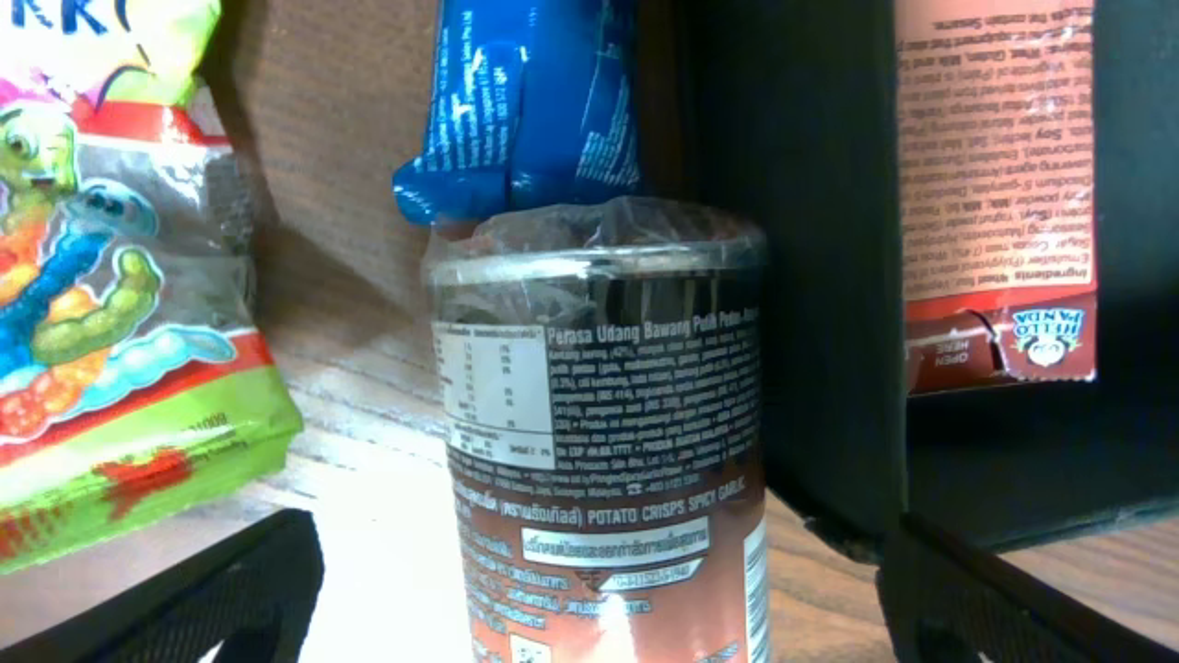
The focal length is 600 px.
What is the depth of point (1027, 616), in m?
0.063
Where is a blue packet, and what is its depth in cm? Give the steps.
Pixel: (529, 146)
Edges: (430, 112), (633, 108)
Apparent span = sqrt((633 - 430)^2 + (112 - 108)^2) = 203 px
True span: about 4.5 cm
Distance = focal length * true span / apparent span = 600 * 4.5 / 203 = 13.3 cm
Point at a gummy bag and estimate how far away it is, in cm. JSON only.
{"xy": [150, 415], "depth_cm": 10.3}
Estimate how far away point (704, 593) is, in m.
0.103
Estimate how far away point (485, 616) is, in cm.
10.7
